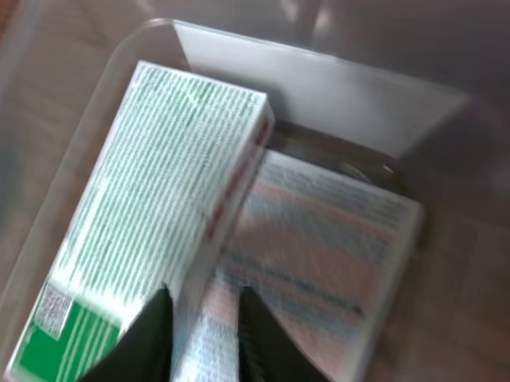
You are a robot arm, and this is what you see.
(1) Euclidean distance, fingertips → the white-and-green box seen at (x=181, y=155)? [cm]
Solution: 5.1 cm
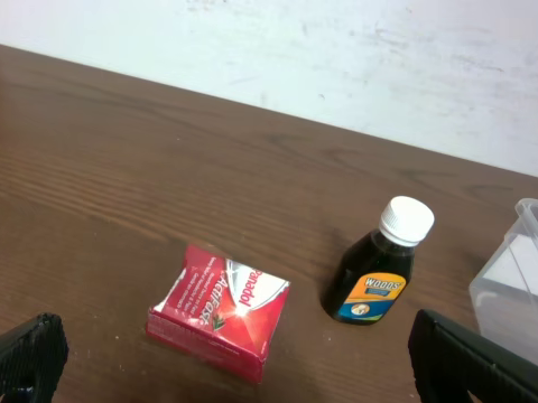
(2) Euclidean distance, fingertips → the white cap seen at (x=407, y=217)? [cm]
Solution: 18.2 cm
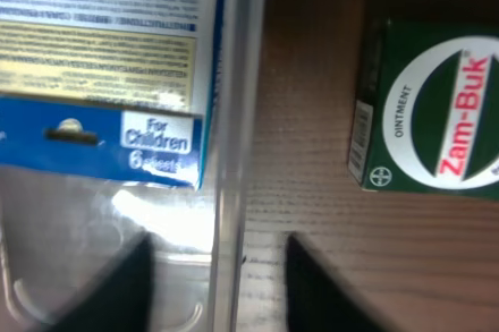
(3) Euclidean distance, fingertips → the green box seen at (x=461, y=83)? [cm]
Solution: 10.4 cm
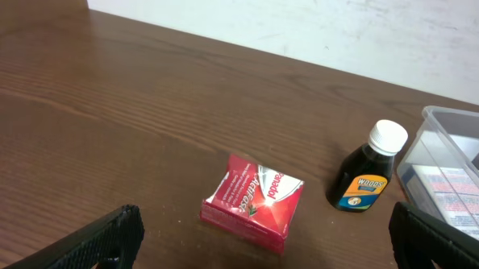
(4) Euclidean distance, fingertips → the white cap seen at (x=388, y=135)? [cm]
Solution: 18.2 cm
